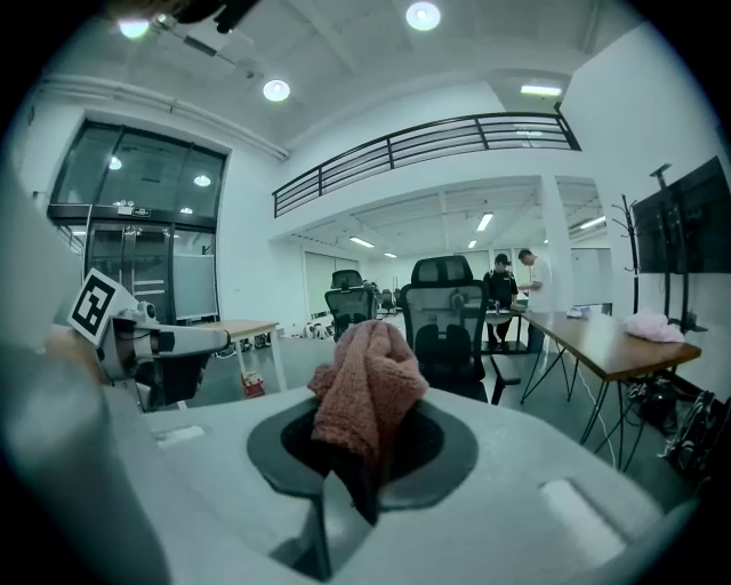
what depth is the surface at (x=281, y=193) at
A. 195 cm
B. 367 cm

B

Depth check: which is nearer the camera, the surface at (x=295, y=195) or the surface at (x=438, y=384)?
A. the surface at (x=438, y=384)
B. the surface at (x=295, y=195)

A

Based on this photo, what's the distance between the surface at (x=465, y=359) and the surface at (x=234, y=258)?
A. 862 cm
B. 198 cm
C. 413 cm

C

